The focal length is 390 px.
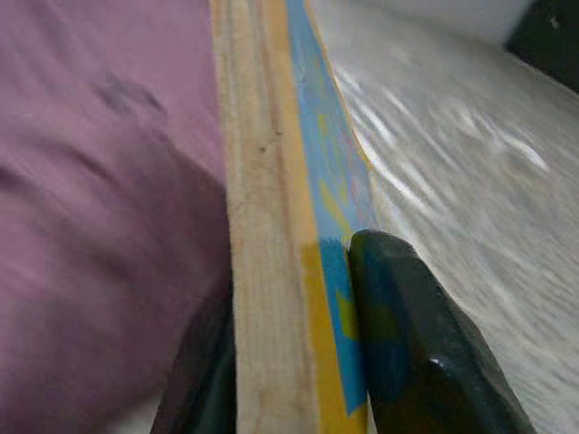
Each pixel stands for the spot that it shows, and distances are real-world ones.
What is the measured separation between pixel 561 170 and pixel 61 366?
64.1 centimetres

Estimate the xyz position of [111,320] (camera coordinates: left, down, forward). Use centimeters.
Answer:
(5.5, 3.2, 12.0)

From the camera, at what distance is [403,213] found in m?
0.336

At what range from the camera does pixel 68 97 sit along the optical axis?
0.264 m

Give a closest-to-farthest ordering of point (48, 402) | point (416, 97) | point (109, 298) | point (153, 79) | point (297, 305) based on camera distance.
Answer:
1. point (297, 305)
2. point (48, 402)
3. point (109, 298)
4. point (153, 79)
5. point (416, 97)

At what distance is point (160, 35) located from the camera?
16.09 inches

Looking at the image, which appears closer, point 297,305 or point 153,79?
point 297,305

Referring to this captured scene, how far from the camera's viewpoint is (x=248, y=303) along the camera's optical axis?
0.061 meters

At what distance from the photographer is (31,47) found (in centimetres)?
31.2

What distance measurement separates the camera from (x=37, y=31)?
0.339m

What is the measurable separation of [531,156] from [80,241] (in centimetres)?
60.5

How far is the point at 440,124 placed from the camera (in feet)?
1.808

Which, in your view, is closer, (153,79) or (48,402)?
(48,402)

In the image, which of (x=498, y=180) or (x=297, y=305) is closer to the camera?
(x=297, y=305)

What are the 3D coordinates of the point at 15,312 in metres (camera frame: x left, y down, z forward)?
(0.074, 0.026, 0.105)

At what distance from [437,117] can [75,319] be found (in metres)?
0.565

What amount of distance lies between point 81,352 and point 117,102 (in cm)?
21.5

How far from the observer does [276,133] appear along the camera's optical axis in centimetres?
7.0

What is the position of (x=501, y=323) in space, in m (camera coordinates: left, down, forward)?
(-0.144, 0.072, 0.261)

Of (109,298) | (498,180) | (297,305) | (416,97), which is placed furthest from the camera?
(416,97)

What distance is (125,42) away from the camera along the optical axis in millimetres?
370

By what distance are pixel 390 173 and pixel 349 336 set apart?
33.5 cm
